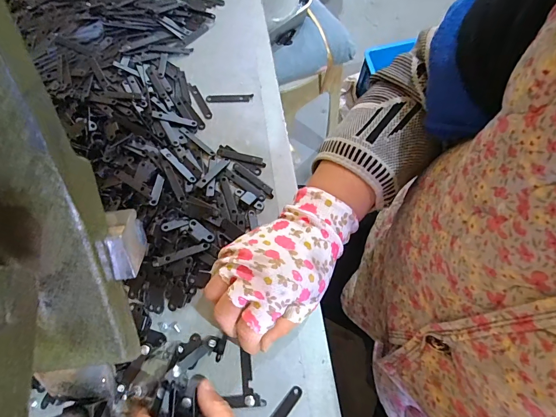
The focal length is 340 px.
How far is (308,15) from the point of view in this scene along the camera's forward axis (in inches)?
30.37

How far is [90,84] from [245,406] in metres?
0.37

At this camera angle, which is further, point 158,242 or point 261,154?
point 261,154

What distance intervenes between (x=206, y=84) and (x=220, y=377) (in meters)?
0.31

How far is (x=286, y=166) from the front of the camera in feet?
1.21

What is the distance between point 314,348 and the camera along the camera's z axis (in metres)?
0.31

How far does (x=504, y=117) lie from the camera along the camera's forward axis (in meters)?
0.22

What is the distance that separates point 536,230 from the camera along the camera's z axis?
7.91 inches

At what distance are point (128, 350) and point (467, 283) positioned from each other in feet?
0.70

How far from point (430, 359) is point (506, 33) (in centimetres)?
23.8

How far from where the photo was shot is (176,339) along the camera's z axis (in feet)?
0.99

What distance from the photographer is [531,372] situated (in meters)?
0.20

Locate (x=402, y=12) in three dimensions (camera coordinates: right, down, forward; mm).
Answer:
(513, -826, 1513)

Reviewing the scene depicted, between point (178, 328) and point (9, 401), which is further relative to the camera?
point (178, 328)

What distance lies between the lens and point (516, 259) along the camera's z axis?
0.697 ft

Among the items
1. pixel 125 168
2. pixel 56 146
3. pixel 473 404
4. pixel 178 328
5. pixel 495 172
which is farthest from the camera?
pixel 125 168

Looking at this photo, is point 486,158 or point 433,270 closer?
point 486,158

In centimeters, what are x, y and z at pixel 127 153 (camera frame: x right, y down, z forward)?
(-15.9, -5.8, 34.6)

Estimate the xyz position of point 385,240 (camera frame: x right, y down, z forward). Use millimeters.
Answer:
(129, 39, 441)

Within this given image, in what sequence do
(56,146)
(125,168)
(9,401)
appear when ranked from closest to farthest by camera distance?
(9,401) → (56,146) → (125,168)

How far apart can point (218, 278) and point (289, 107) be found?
68.9 centimetres

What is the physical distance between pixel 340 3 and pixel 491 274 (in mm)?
1598

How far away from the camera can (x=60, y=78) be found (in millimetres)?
365
